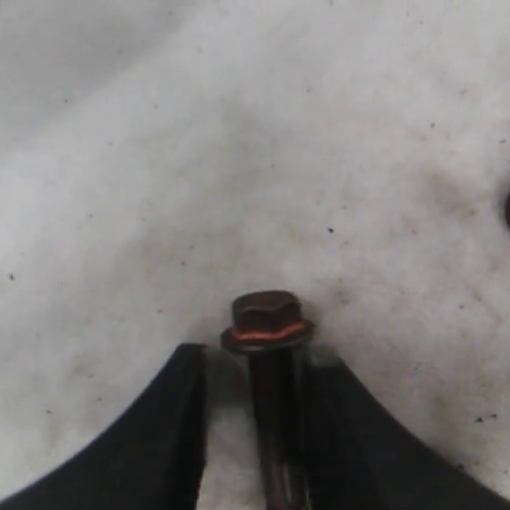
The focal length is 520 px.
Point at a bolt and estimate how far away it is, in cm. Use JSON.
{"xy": [270, 328], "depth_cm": 10.8}
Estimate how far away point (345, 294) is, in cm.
12.3
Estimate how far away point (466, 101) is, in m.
0.124
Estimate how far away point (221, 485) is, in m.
0.122
